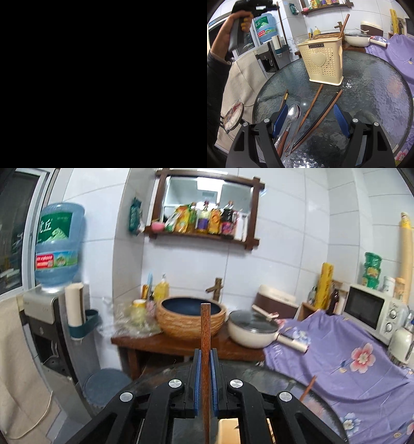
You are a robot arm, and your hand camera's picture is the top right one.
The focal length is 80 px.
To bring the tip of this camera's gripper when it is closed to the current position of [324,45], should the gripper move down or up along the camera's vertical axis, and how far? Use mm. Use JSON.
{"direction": "up", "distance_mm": 142}

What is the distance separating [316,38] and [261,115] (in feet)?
2.701

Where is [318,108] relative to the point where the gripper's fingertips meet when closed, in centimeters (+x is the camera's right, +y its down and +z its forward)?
(2.2, 3.4, 8.9)

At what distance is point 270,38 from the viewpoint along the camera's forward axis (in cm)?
81.1

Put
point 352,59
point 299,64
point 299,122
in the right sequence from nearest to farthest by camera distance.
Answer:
point 299,122 → point 352,59 → point 299,64

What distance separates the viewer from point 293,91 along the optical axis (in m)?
0.309

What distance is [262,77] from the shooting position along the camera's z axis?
3.463 ft

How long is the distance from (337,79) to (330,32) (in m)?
1.046

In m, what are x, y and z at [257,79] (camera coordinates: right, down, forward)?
(-0.775, -0.059, 0.991)

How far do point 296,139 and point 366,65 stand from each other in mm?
440

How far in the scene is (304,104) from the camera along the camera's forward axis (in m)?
0.243

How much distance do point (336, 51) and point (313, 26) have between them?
3.742 feet

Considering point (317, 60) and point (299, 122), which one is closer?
point (299, 122)

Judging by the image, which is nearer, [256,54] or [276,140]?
[276,140]

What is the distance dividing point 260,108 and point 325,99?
0.263 metres

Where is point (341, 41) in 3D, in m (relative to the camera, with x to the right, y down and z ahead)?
(0.095, -0.130, 0.208)

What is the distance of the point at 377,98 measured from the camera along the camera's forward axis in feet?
0.587

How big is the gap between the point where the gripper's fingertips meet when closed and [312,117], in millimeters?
88

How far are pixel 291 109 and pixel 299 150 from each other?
113 mm

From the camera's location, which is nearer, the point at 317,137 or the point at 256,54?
the point at 317,137

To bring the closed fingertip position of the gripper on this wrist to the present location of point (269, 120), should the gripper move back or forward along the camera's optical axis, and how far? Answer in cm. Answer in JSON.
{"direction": "back", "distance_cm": 5.8}

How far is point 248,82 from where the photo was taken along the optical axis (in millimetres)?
855

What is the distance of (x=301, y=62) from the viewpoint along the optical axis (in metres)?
0.563

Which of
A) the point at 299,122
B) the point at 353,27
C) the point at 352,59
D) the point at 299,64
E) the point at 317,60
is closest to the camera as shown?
the point at 299,122

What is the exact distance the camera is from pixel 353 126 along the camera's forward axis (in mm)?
64

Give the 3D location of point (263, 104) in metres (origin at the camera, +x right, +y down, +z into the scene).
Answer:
(-0.195, 0.088, 0.286)

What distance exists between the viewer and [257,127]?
62 mm
